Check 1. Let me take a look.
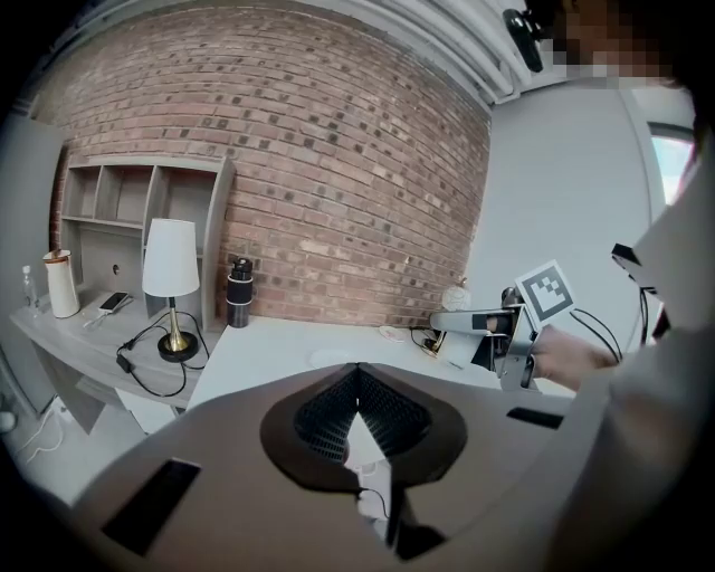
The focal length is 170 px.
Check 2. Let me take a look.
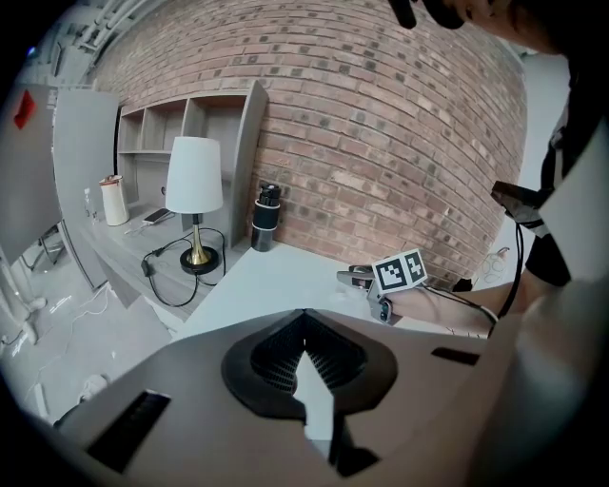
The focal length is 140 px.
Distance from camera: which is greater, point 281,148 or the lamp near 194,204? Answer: point 281,148
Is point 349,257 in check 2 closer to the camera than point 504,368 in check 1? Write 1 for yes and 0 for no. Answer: 0
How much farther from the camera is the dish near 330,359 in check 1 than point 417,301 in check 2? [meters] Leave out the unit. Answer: 0.319
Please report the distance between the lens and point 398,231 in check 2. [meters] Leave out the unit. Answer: 0.557
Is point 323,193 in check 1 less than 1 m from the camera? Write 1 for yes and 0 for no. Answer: 1
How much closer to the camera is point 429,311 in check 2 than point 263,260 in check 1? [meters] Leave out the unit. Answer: 0.403
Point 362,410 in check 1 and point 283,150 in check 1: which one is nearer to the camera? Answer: point 362,410 in check 1
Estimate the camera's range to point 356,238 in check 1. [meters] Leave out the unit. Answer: 0.742
